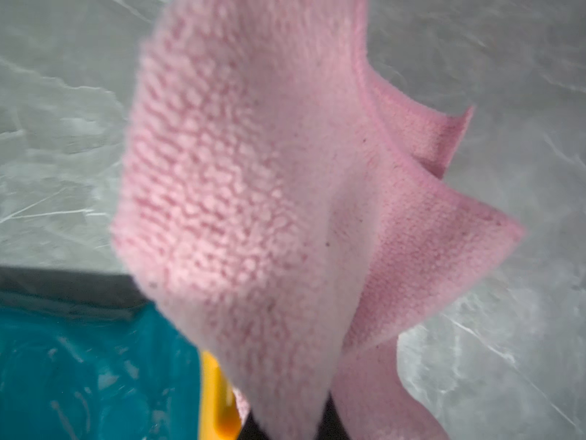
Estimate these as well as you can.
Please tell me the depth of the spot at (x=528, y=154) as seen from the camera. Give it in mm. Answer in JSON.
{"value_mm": 199}

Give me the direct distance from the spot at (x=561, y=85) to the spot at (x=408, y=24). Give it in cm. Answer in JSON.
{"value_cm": 12.4}

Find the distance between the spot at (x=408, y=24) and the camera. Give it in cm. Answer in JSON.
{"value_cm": 19.7}

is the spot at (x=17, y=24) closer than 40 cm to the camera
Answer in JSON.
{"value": true}

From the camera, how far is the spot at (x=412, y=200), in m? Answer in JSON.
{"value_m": 0.112}

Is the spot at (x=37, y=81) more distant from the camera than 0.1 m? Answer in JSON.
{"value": true}

